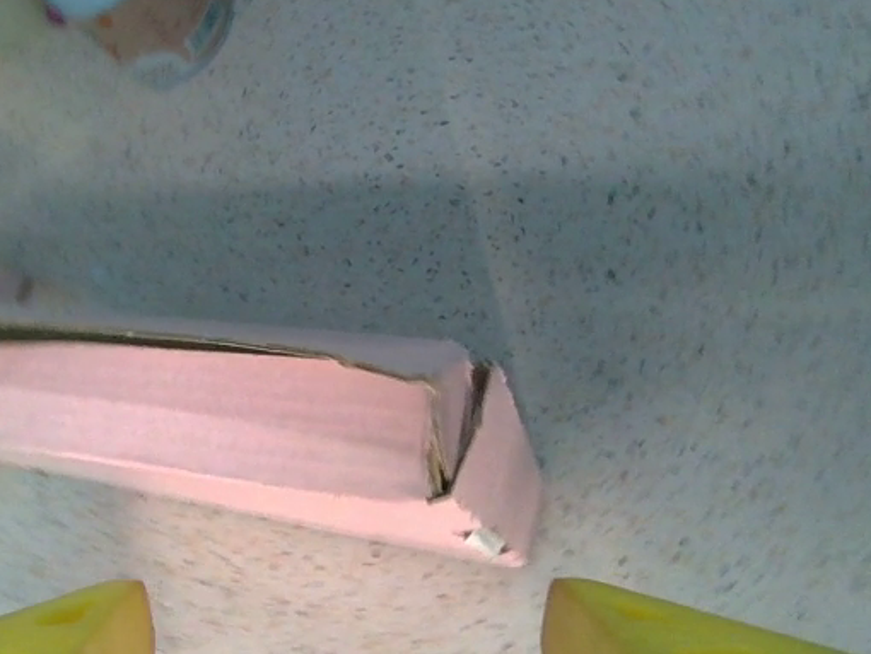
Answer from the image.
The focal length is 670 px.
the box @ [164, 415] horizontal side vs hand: Left
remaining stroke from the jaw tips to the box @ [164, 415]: 6 cm
